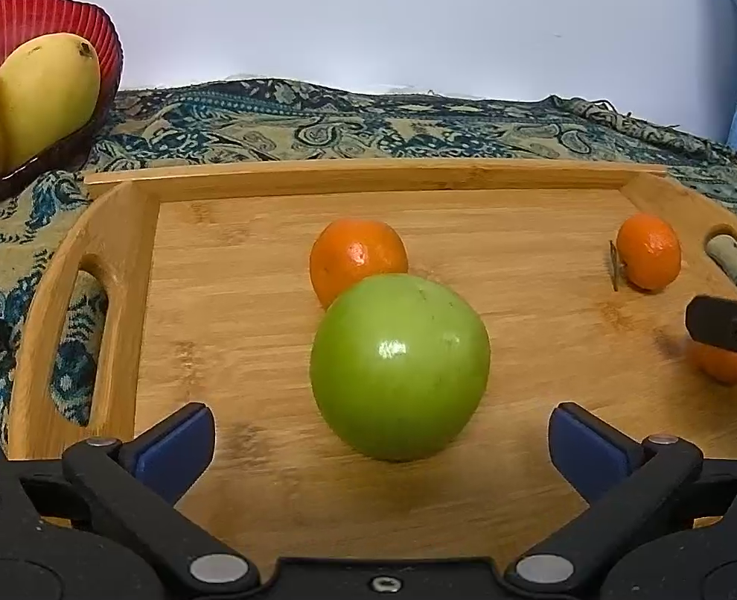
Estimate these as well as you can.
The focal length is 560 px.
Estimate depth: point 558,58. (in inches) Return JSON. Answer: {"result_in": 23.7}
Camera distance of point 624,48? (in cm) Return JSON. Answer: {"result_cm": 59.9}
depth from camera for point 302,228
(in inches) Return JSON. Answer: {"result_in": 11.4}
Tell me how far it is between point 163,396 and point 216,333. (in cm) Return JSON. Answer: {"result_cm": 3.9}
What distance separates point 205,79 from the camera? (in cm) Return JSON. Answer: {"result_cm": 56.0}
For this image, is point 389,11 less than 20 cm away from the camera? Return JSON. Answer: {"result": false}
